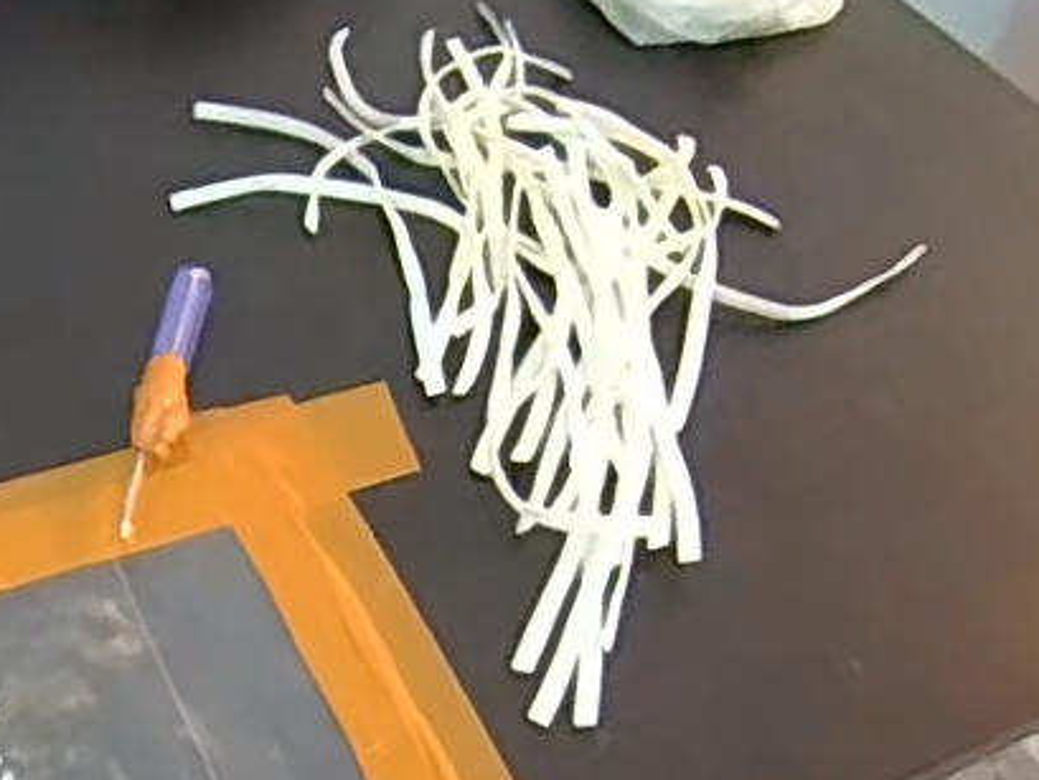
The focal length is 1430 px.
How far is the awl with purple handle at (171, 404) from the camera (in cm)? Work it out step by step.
Edges: (182, 267), (131, 539)
Actual size ≈ 9.5 cm
Apparent size = √((182 - 131)² + (539 - 267)²) = 277 px
Distance from the camera = focal length · actual size / apparent size = 1430 · 9.5 / 277 = 49.0 cm
